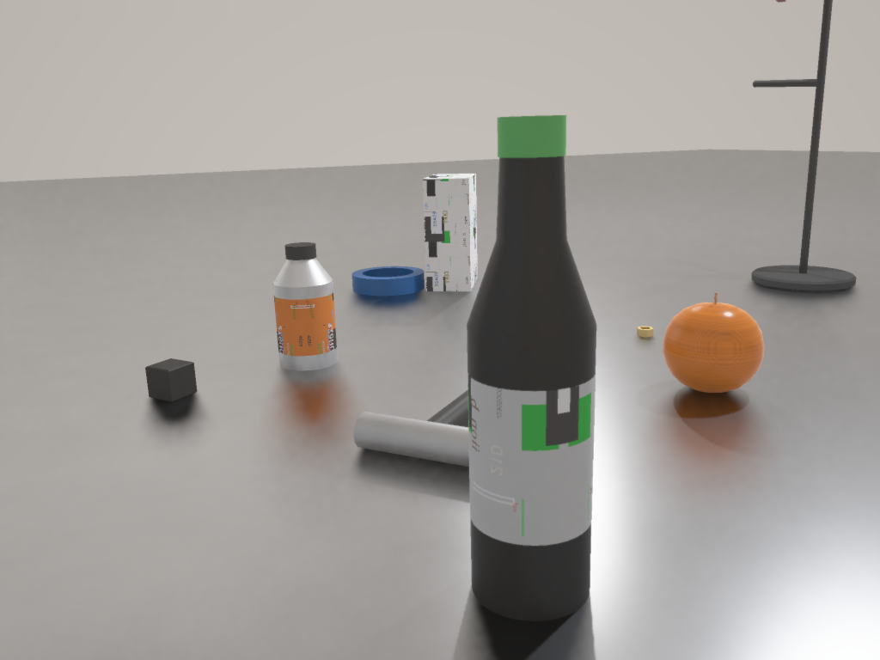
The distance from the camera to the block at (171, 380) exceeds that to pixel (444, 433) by 145 millimetres.
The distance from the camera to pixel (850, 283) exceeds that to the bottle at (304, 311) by 304 millimetres.
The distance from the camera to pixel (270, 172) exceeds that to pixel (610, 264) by 3387 millimetres.
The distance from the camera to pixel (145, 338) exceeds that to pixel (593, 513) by 435 millimetres.
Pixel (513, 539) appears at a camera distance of 357 millimetres.
